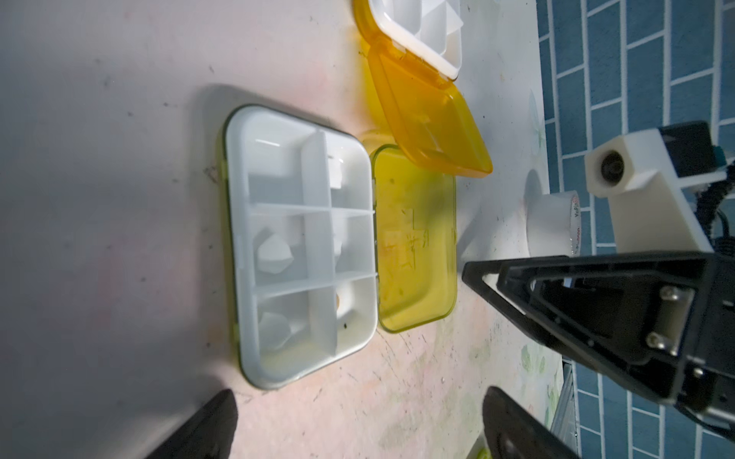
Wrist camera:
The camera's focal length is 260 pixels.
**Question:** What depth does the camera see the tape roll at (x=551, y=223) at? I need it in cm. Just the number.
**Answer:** 32.7

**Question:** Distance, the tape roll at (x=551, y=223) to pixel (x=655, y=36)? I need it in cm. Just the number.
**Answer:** 29.5

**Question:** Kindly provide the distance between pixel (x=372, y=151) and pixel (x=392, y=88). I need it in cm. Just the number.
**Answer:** 3.5

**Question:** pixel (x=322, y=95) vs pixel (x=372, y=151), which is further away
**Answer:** pixel (x=372, y=151)

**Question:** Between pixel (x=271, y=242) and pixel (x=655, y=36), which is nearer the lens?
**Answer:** pixel (x=271, y=242)

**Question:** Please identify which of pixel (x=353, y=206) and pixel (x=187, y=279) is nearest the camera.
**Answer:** pixel (x=187, y=279)

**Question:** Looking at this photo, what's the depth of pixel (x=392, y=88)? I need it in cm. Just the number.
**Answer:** 14.4

